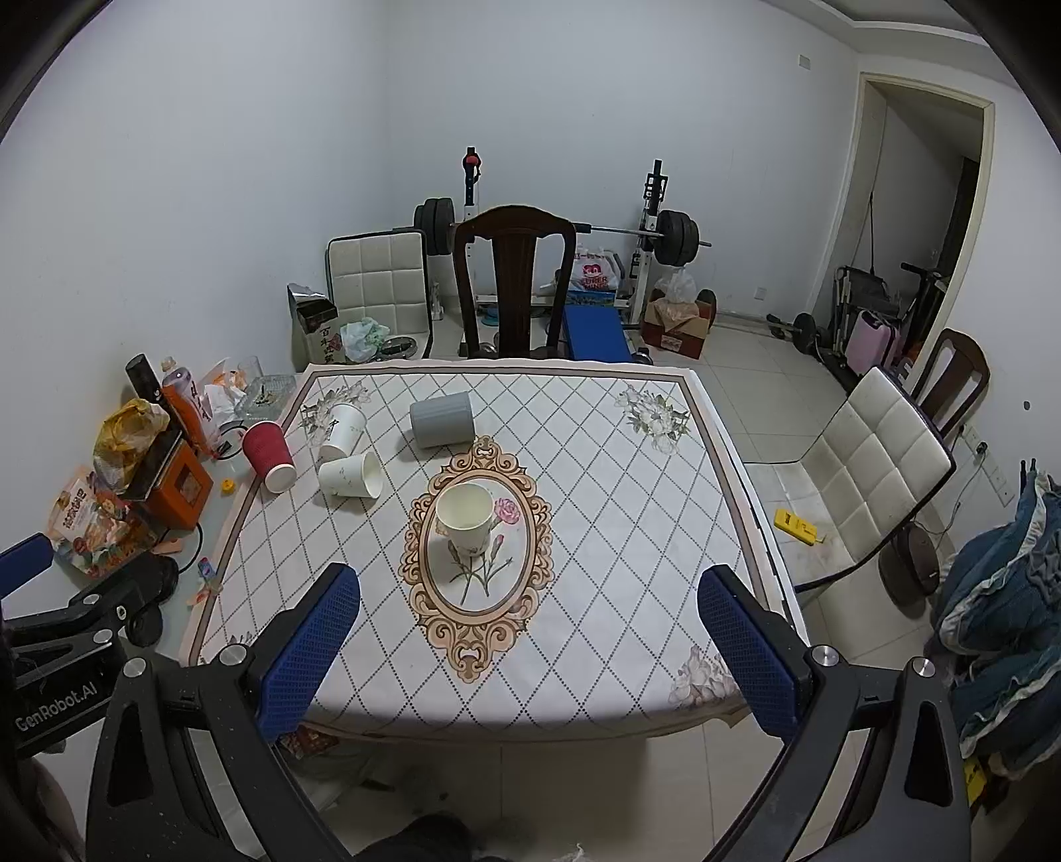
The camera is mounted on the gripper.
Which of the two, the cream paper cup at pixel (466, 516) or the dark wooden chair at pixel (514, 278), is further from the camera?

In this photo, of the cream paper cup at pixel (466, 516) and the dark wooden chair at pixel (514, 278), the more distant one is the dark wooden chair.

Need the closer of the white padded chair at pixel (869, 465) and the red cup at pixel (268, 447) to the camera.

Comparing the white padded chair at pixel (869, 465) and the red cup at pixel (268, 447), the smaller distance from the camera belongs to the red cup.

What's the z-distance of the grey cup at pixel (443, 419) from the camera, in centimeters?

The range from the camera to the grey cup at pixel (443, 419) is 65.6 centimeters.

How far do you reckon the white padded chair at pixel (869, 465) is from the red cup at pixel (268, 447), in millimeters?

The vector from the white padded chair at pixel (869, 465) to the red cup at pixel (268, 447) has a length of 1399 millimeters.

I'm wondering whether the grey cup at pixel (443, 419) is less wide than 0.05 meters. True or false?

False

